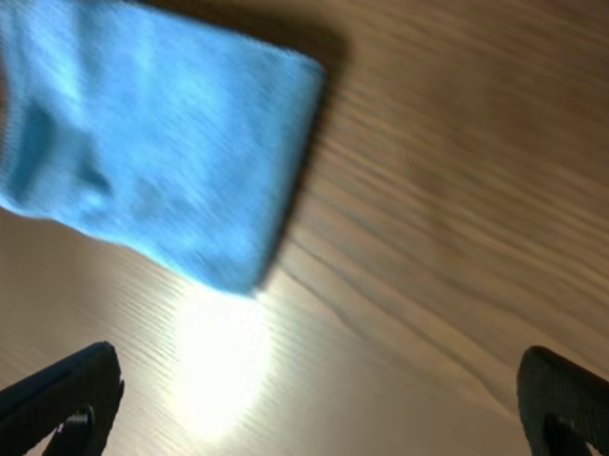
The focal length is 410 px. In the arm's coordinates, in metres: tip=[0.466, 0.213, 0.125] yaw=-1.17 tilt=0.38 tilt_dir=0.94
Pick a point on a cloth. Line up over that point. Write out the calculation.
Cloth: at (163, 105)
Spot straight below the gripper: (363, 266)
Gap right in the image ~ -0.102 m
Gap up in the image ~ 0.083 m
Image right, in the arm's axes = (cos(yaw), sin(yaw)) = (cos(-1.17), sin(-1.17)) = (0.390, -0.921)
Image up, in the arm's axes = (-sin(yaw), cos(yaw)) = (0.921, 0.390)
Move = gap right * image right + gap up * image up = -0.102 * (0.390, -0.921) + 0.083 * (0.921, 0.390) = (0.037, 0.126) m
New position = tip + move = (0.466, 0.213) + (0.037, 0.126) = (0.503, 0.339) m
Length of the move = sqrt(0.037**2 + 0.126**2) = 0.131 m
Lined up already (within 0.02 m)? 0.131 >= 0.02, so no
